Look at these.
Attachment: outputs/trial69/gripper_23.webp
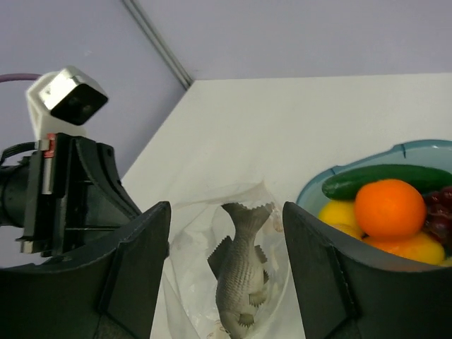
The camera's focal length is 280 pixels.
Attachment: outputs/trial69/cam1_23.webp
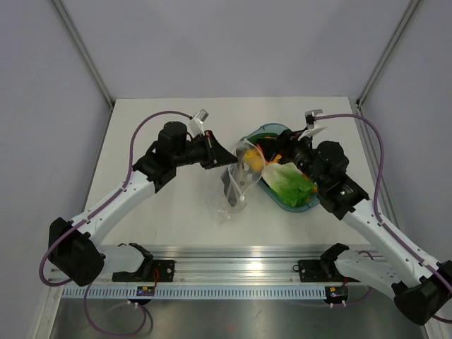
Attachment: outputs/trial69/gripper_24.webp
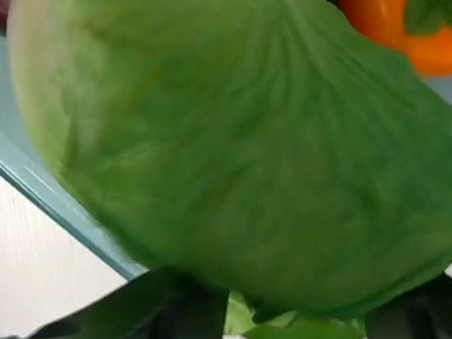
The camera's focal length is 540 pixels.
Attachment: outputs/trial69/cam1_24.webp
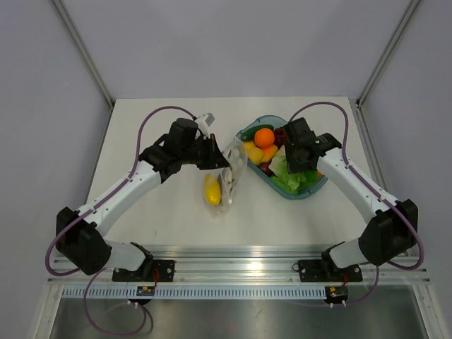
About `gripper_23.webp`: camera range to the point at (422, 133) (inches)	18
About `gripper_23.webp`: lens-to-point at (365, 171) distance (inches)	15
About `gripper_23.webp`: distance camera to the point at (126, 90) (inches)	32
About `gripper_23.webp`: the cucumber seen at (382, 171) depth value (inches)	14
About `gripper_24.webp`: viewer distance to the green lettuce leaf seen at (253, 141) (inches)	4
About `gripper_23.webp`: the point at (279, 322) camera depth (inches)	16
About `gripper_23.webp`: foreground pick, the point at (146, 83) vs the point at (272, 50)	point at (272, 50)
